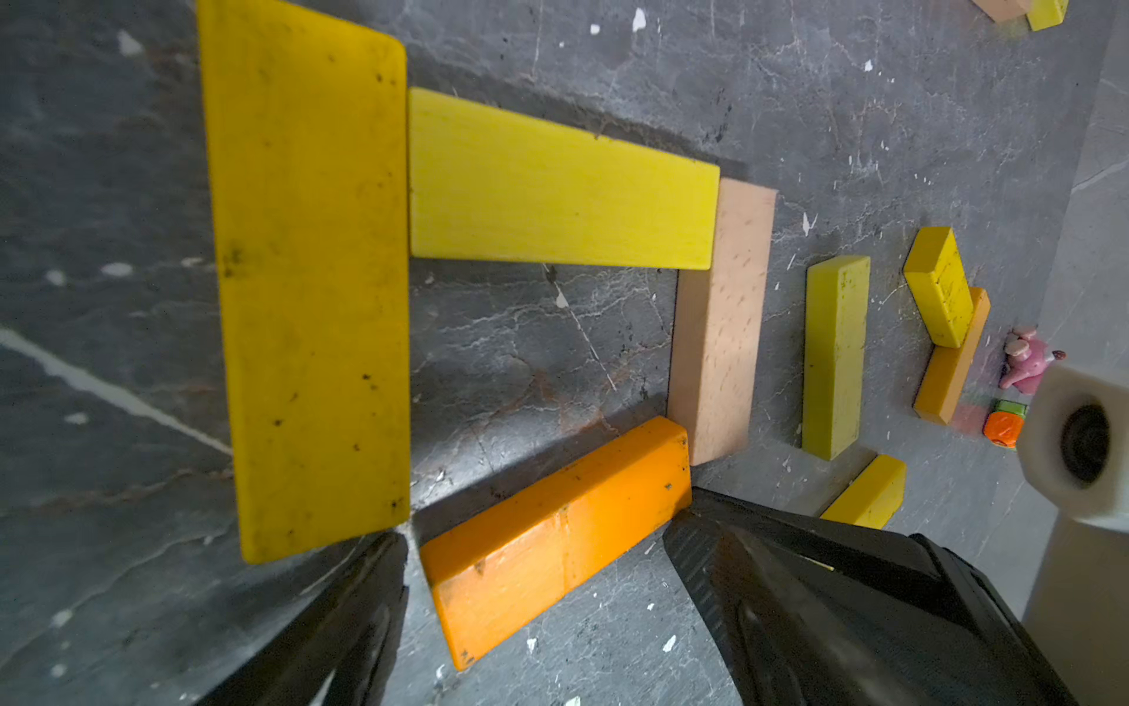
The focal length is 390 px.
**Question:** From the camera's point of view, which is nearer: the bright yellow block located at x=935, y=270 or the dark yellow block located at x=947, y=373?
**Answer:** the bright yellow block

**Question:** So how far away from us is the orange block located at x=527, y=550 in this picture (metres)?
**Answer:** 0.102 metres

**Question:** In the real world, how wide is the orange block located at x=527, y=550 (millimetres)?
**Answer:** 31 millimetres

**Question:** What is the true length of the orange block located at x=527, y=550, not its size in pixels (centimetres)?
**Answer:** 8.4 centimetres

